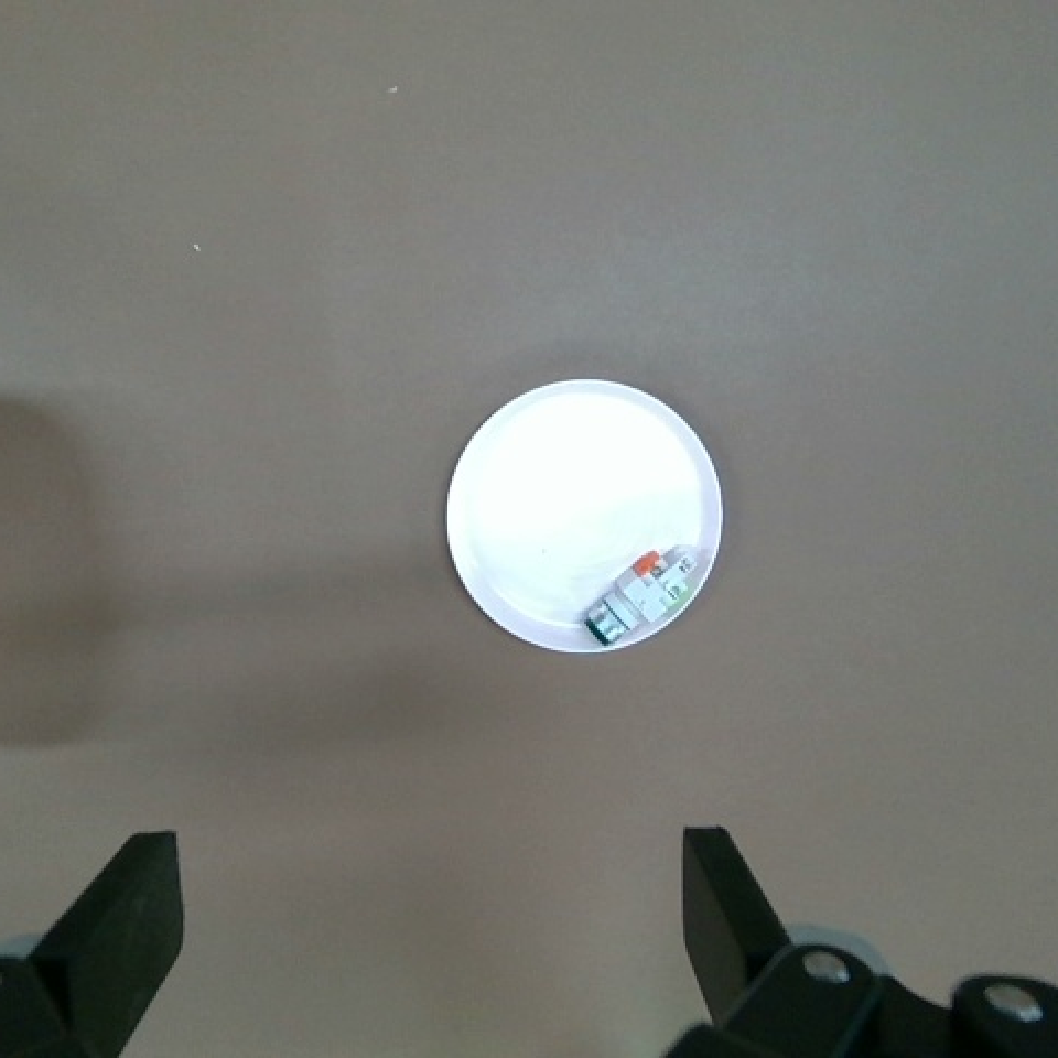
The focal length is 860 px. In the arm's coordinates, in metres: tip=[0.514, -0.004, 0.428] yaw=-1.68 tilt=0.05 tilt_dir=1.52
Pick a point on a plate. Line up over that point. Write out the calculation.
Plate: at (583, 479)
Going straight down, the gripper lands at: (499, 545)
Error right in the picture ≈ 0.057 m
Error up in the picture ≈ 0.045 m
Picture right, in the arm's axes = (cos(yaw), sin(yaw)) = (cos(-1.68), sin(-1.68)) = (-0.109, -0.994)
Picture up, in the arm's axes = (-sin(yaw), cos(yaw)) = (0.994, -0.109)
Move = error right × picture right + error up × picture up = 0.057 × (-0.109, -0.994) + 0.045 × (0.994, -0.109) = (0.039, -0.062) m
Target = tip + move = (0.514, -0.004) + (0.039, -0.062) = (0.553, -0.066) m
Length of the move = √(0.039² + (-0.062)²) = 0.073 m
Lined up before moving (within 0.02 m)? 0.073 ≥ 0.02, so no
